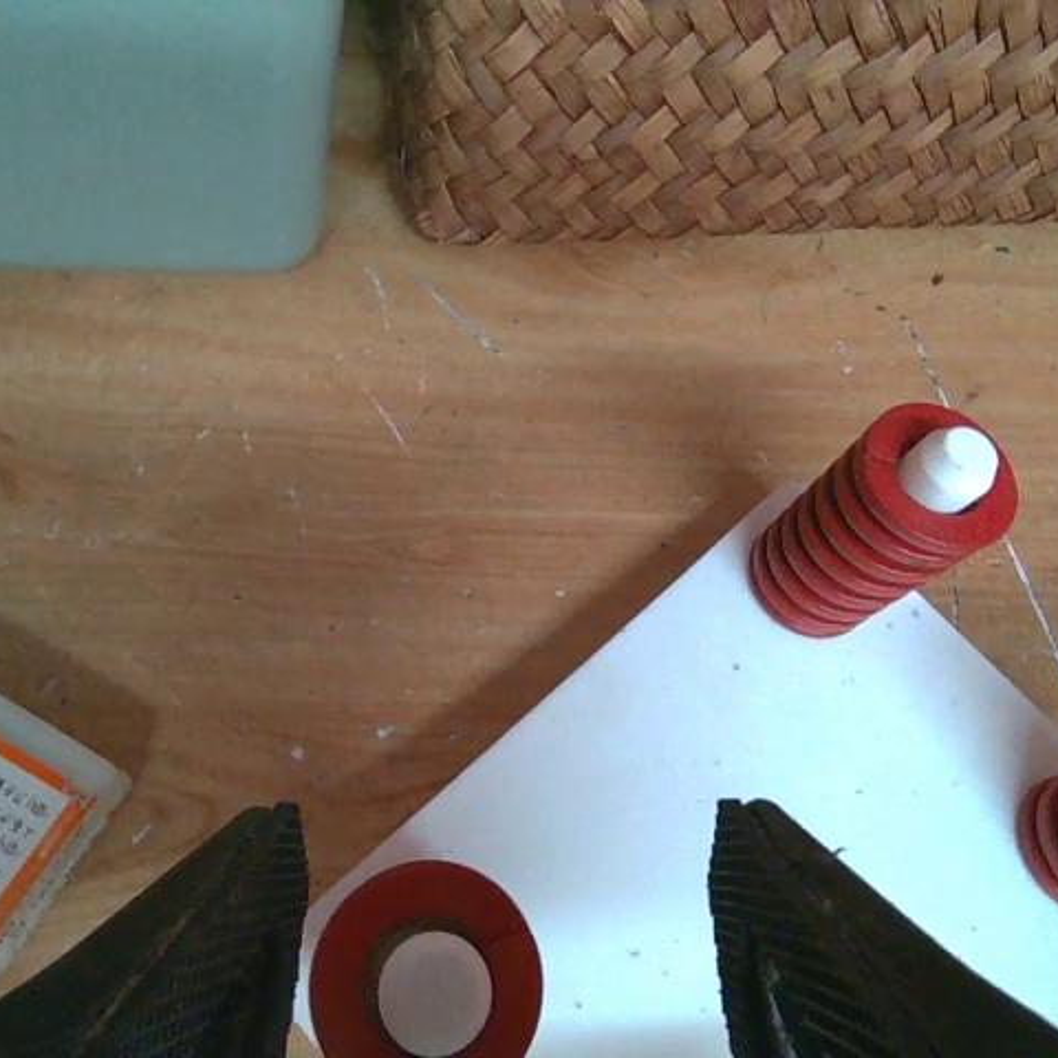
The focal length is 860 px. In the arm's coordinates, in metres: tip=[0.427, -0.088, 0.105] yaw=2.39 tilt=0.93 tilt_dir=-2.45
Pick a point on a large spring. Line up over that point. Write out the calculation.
Large spring: at (422, 990)
Spot straight below the gripper: (481, 863)
Gap right in the picture ≈ -0.008 m
Gap up in the picture ≈ -0.015 m
Picture right, in the arm's axes = (cos(yaw), sin(yaw)) = (cos(2.39), sin(2.39)) = (-0.731, 0.683)
Picture up, in the arm's axes = (-sin(yaw), cos(yaw)) = (-0.683, -0.731)
Move = gap right · picture right + gap up · picture up = -0.008 · (-0.731, 0.683) + (-0.015) · (-0.683, -0.731) = (0.016, 0.006) m
Target = tip + move = (0.427, -0.088) + (0.016, 0.006) = (0.443, -0.082) m
Length of the move = √(0.016² + 0.006²) = 0.017 m
Already lined up (within 0.02 m)? 0.017 < 0.02, so yes
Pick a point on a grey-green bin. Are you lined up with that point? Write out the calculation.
Grey-green bin: at (42, 122)
Spot straight below the gripper: (481, 863)
Gap right in the picture ≈ -0.087 m
Gap up in the picture ≈ 0.134 m
Picture right, in the arm's axes = (cos(yaw), sin(yaw)) = (cos(2.39), sin(2.39)) = (-0.731, 0.683)
Picture up, in the arm's axes = (-sin(yaw), cos(yaw)) = (-0.683, -0.731)
Move = gap right · picture right + gap up · picture up = -0.087 · (-0.731, 0.683) + 0.134 · (-0.683, -0.731) = (-0.028, -0.157) m
Target = tip + move = (0.427, -0.088) + (-0.028, -0.157) = (0.399, -0.245) m
Length of the move = √((-0.028)² + (-0.157)²) = 0.159 m
Lined up (within 0.02 m)? 0.159 ≥ 0.02, so no
